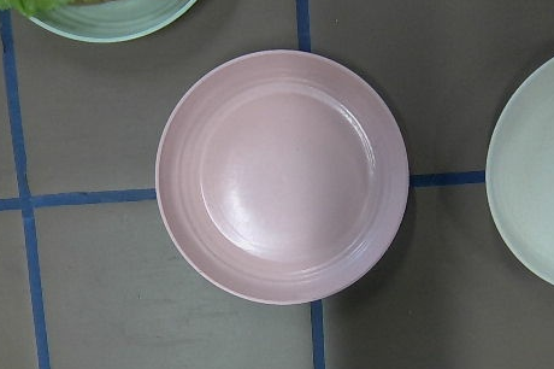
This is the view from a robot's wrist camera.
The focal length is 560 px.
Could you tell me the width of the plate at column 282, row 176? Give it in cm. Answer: 20.2 centimeters
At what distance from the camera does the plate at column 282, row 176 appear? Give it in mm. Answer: 467 millimeters
